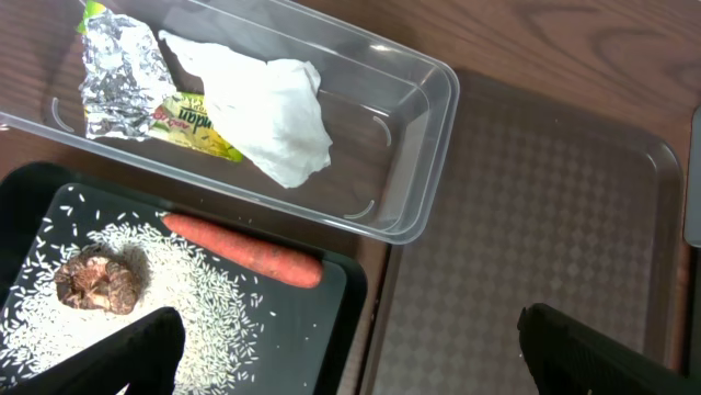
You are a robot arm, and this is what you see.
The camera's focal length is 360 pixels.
**Along the gripper's forward direction, how far do the fingertips have left to the black tray near [310, 329] in centimetres?**
15.4 cm.

**Would moving the gripper 9 cm in its pointing direction leave it still before the yellow-green packet near [181, 126]?**
Yep.

**how much distance between gripper fingers and the carrot
Answer in centimetres.**
20.0 cm.

**Is the foil wrapper beyond where the jaws end up after a 50 cm advance along their pointing direction?**
Nope.

**Measure the gap from the fingertips to the white tissue. Answer in centimetres.**
23.7 cm.

